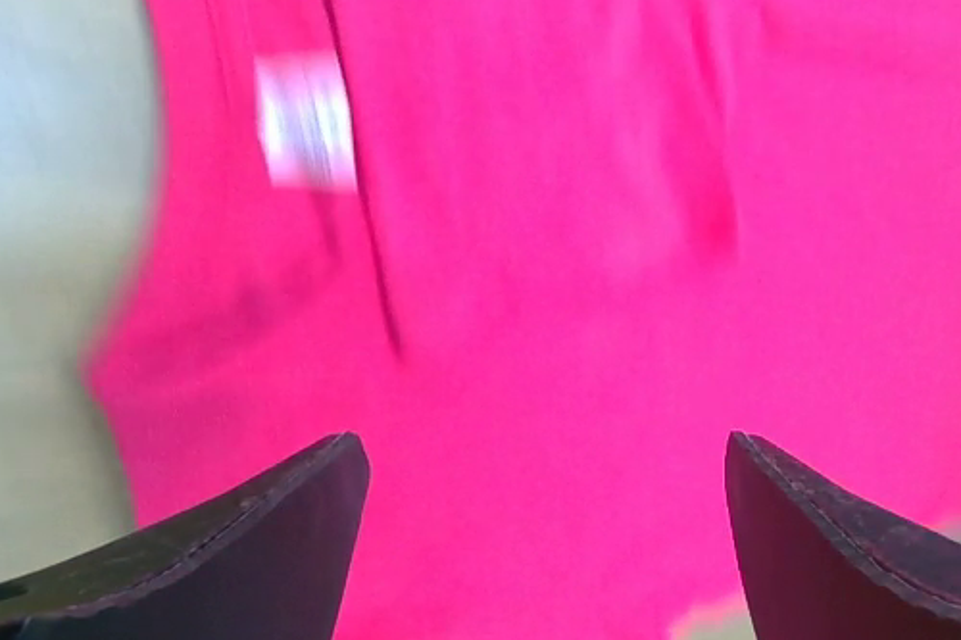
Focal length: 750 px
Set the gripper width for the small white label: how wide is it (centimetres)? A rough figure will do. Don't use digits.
Three centimetres.

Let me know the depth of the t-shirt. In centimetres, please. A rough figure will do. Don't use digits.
Twenty-nine centimetres.

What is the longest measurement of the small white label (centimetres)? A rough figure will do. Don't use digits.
Four centimetres.

